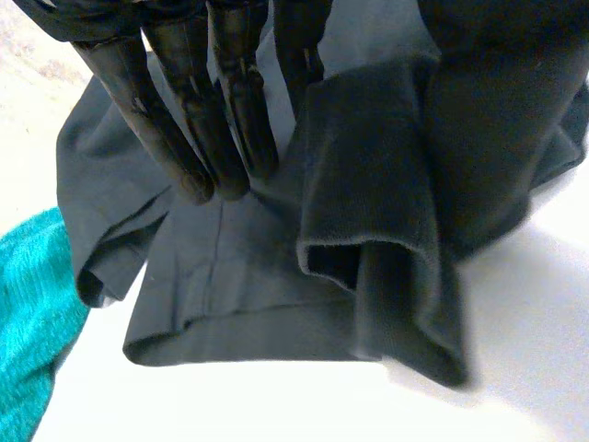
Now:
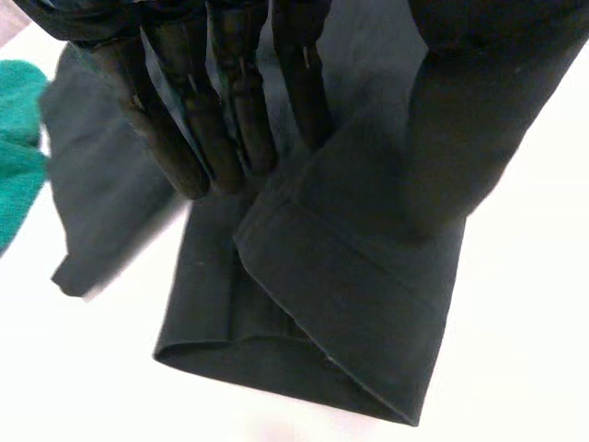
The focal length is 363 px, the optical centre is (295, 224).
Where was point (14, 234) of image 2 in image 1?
[80, 325]
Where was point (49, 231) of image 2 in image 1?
[105, 319]
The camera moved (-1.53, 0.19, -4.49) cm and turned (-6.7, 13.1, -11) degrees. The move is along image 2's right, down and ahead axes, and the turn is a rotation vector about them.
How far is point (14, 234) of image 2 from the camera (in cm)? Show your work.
In image 1: (80, 325)
Lens distortion: small
With the camera's turn undone = (80, 325) rotated by (6.7, -13.1, 11) degrees = (-61, 237)
Shift in x = -61 - 14 = -75 px
Pixels from centre = -61 - 295 = -356 px
Depth = (focal length · move right - pixels from centre · move ahead) / shift = (363 · (-1.53) - (-356) · (-4.49)) / (-75) = (-555.39 - 1598.44) / (-75) = -2153.83 / (-75) = 28.7 cm
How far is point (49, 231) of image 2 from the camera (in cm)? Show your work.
In image 1: (105, 319)
Lens distortion: small
With the camera's turn undone = (105, 319) rotated by (6.7, -13.1, 11) degrees = (-26, 235)
Shift in x = -26 - 49 = -75 px
Pixels from centre = -26 - 295 = -321 px
Depth = (focal length · move right - pixels from centre · move ahead) / shift = (363 · (-1.53) - (-321) · (-4.49)) / (-75) = (-555.39 - 1441.29) / (-75) = -1996.68 / (-75) = 26.6 cm
